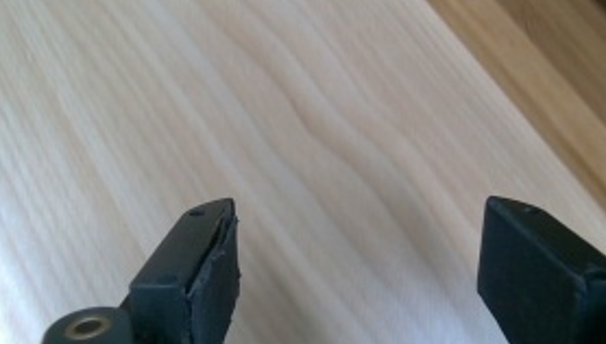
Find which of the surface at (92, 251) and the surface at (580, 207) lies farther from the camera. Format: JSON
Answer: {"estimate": "surface at (580, 207)"}
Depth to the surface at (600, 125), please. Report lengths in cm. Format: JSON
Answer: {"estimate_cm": 19.6}
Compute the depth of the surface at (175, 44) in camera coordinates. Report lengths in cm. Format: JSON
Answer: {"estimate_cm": 17.5}
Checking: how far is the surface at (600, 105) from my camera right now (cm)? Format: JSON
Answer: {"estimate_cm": 20.2}
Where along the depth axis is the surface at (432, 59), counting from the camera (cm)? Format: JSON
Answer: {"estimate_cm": 19.6}
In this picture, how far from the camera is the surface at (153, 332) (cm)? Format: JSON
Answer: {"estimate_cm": 6.8}
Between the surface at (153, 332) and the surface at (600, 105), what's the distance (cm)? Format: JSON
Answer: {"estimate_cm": 20.8}
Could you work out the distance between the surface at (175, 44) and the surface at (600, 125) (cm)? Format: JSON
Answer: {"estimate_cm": 17.5}
